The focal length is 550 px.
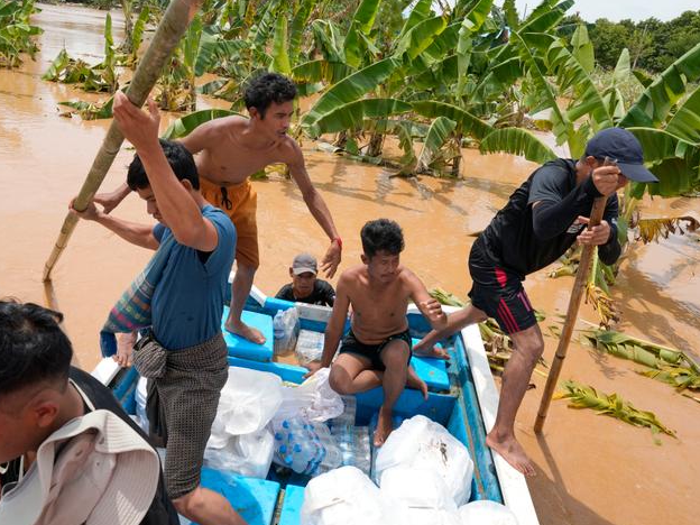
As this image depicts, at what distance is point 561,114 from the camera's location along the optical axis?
19.1 ft

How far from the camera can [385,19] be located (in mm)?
12796

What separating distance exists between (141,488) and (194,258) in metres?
0.88

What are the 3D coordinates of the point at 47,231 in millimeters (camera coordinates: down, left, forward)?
(-324, 3184, 5643)

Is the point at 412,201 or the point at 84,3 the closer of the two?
the point at 412,201

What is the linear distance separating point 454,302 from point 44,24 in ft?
109

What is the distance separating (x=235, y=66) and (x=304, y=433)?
1240cm

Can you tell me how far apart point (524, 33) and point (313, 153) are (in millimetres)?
4345

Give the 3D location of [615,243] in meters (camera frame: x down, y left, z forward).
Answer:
(-0.10, -1.40, 3.04)

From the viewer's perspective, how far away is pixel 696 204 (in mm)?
11536

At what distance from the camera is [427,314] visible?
303 cm

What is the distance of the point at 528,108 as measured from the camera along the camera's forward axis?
9.92 m

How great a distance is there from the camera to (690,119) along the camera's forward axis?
16.3ft

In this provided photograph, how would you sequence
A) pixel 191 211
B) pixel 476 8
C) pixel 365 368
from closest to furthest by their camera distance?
pixel 191 211
pixel 365 368
pixel 476 8

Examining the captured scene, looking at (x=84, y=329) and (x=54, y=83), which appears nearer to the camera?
(x=84, y=329)

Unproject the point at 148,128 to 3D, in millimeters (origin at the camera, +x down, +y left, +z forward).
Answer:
(-359, 541, 1456)

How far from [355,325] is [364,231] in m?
0.60

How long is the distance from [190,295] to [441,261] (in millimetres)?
4996

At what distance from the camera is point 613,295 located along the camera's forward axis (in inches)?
254

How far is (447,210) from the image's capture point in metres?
8.53

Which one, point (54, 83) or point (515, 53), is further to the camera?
point (54, 83)

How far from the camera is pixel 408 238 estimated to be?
7.23 metres

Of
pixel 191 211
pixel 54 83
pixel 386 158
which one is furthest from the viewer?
pixel 54 83
